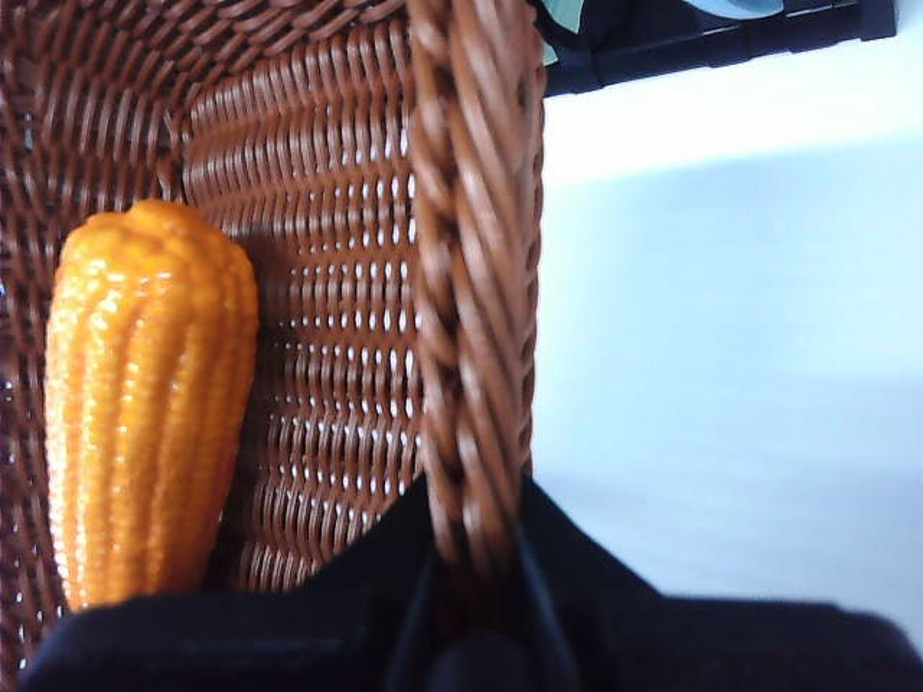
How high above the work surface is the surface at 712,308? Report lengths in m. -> 0.000m
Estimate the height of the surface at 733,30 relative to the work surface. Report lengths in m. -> 0.022m
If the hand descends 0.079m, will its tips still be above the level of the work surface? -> yes
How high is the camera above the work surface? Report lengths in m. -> 0.296m
